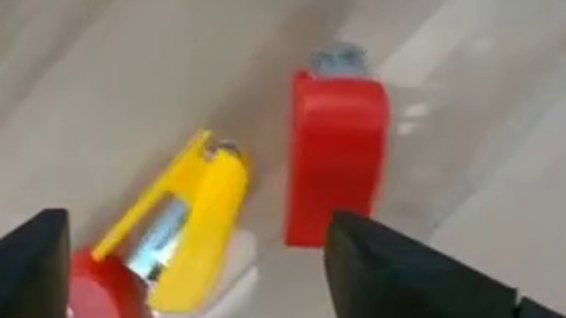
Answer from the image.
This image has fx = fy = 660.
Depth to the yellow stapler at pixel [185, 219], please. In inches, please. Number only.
5.6
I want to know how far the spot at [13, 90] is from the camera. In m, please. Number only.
0.154
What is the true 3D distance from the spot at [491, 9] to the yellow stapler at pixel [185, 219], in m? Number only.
0.082
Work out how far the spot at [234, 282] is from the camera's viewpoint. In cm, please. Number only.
16.4
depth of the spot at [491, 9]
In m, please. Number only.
0.155
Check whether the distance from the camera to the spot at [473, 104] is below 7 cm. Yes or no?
no
